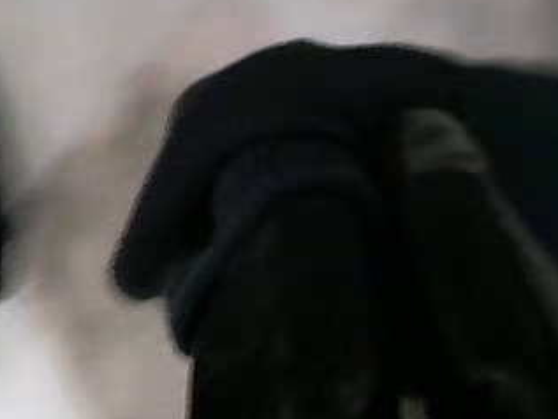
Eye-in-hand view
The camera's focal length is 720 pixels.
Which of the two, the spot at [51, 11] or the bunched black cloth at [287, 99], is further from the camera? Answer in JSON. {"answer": "spot at [51, 11]"}
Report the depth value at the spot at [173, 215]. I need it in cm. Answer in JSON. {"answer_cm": 8.6}
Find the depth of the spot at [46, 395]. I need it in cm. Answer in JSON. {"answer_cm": 70.0}
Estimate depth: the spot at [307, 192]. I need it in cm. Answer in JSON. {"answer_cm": 7.0}
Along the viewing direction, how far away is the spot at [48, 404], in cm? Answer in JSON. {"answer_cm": 69.9}
